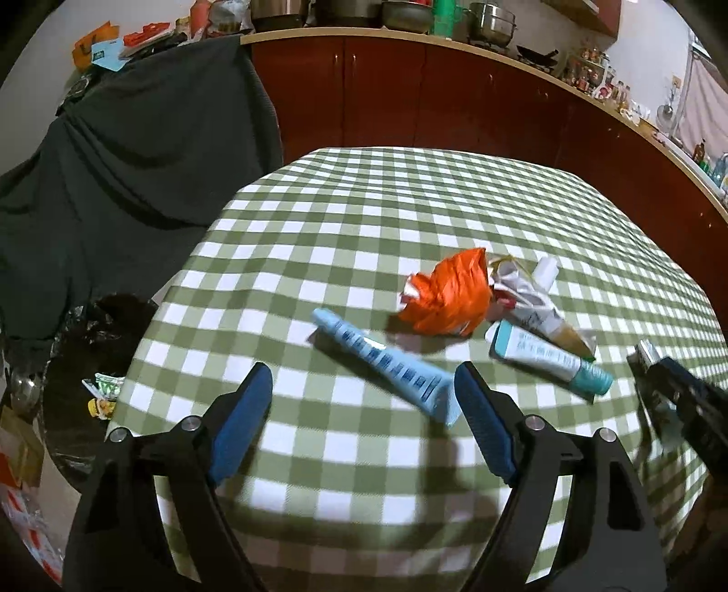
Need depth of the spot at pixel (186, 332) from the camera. 14.0 cm.
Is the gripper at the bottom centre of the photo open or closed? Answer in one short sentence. The gripper is open.
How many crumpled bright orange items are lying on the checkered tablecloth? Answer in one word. One
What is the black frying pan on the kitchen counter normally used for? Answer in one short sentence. It is used for frying food.
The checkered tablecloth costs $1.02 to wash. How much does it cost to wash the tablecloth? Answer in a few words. $1.02
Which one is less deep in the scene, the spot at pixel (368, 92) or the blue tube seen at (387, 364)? The blue tube seen at (387, 364).
